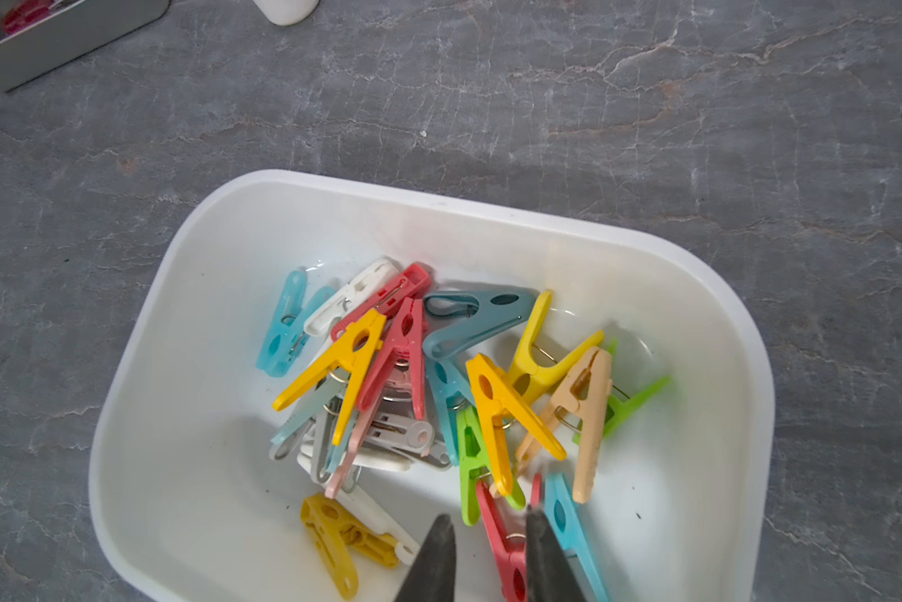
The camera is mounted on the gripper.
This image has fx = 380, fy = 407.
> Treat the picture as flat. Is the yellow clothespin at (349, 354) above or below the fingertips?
In the picture, the yellow clothespin at (349, 354) is above the fingertips.
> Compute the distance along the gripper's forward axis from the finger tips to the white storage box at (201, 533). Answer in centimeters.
About 4.8 centimeters, forward only.
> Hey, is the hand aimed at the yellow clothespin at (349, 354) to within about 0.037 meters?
Nope.
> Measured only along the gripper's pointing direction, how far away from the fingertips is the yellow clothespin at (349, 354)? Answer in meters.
About 0.088 meters, forward only.
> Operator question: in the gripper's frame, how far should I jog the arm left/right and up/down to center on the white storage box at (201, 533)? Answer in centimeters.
Move the gripper 12.6 centimeters to the left and 6.5 centimeters down.
